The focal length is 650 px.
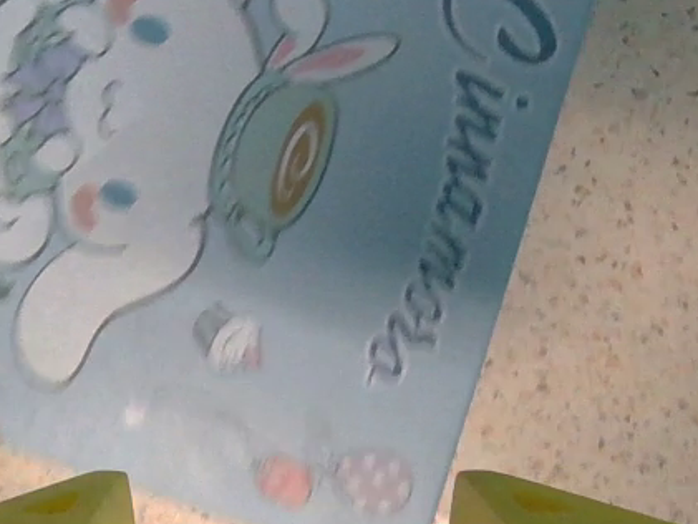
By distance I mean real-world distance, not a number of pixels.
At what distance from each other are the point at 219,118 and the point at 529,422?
0.474 feet

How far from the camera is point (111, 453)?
5.69 inches

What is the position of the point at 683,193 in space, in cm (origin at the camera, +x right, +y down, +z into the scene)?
(9.9, -2.0, 20.2)

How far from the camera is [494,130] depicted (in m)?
0.13

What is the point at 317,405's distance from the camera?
0.457 ft

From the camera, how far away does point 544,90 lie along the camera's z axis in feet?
0.42

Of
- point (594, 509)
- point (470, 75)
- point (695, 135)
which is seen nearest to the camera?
point (594, 509)

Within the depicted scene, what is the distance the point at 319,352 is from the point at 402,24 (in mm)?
68

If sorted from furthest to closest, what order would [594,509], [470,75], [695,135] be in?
[695,135], [470,75], [594,509]

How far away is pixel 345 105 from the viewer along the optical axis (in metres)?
0.13

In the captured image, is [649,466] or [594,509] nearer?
[594,509]

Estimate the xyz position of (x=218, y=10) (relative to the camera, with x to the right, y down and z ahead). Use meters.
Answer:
(-0.026, -0.050, 0.128)

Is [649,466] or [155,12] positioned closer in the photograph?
[155,12]

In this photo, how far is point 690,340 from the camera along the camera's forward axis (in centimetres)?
20.9

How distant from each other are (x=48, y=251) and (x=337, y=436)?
0.08m

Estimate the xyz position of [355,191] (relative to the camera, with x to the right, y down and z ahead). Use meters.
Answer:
(0.001, -0.014, 0.132)

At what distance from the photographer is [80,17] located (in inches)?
5.12

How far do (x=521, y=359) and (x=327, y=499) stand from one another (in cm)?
9.4

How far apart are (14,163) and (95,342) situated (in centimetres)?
4.4

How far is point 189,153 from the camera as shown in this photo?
0.436ft

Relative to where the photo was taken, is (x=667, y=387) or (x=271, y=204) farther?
(x=667, y=387)

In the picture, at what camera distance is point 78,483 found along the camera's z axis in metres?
0.08
